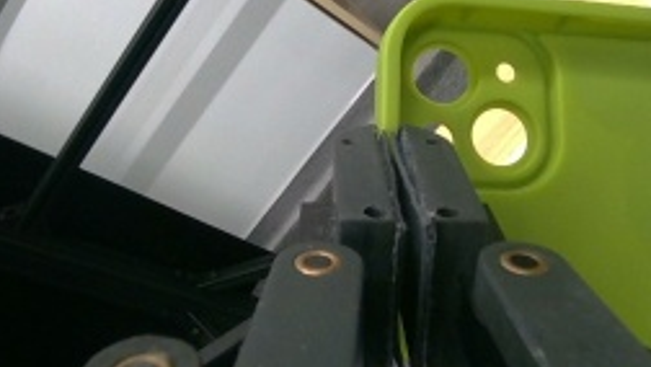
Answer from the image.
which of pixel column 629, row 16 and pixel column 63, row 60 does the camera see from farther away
I'd go with pixel column 63, row 60.
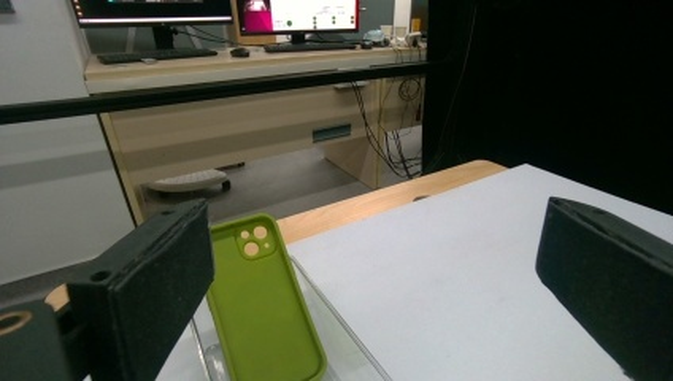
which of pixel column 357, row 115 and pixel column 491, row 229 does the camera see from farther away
I'd go with pixel column 357, row 115.
